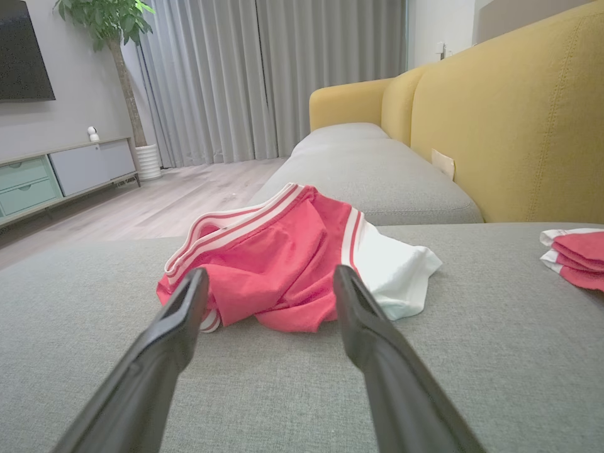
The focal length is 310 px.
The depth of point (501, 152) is 26 inches.
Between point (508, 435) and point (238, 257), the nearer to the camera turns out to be point (508, 435).
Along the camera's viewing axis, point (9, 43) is 79 inches out.
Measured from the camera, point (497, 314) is 11 inches away.
